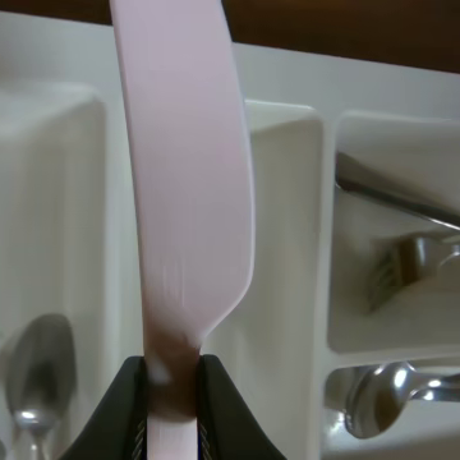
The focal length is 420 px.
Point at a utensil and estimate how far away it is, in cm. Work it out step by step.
Pixel: (40, 385)
Edge pixels: (7, 386), (74, 386)
Span in pixels = 74 - 7 = 67 px
Real span ≈ 2.9 cm
Depth = focal length · real span / span in pixels = 420 · 2.9 / 67 = 18.2 cm
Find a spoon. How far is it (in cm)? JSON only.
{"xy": [392, 383], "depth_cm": 20.5}
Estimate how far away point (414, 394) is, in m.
0.224
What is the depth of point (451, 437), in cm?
23.9
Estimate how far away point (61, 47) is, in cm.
13.4
